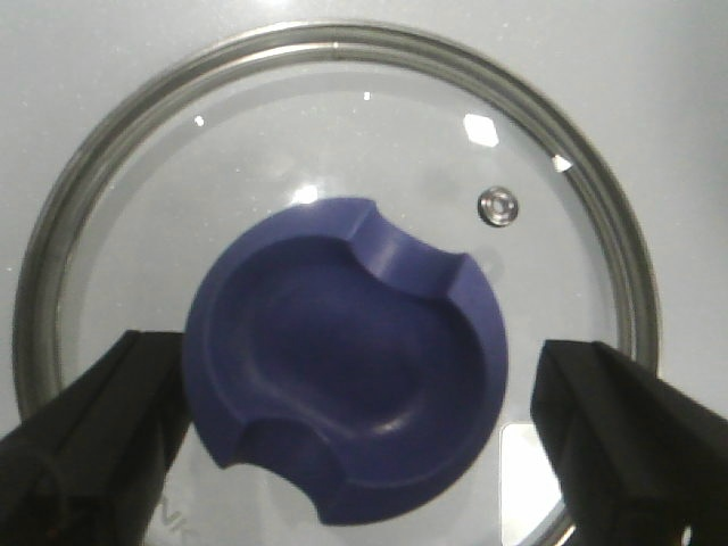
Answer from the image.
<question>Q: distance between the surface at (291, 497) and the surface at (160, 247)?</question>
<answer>0.078 metres</answer>
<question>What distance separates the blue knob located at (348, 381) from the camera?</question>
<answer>0.105 metres</answer>
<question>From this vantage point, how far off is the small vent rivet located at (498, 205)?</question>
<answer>0.156 metres</answer>
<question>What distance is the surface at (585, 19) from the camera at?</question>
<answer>0.164 metres</answer>
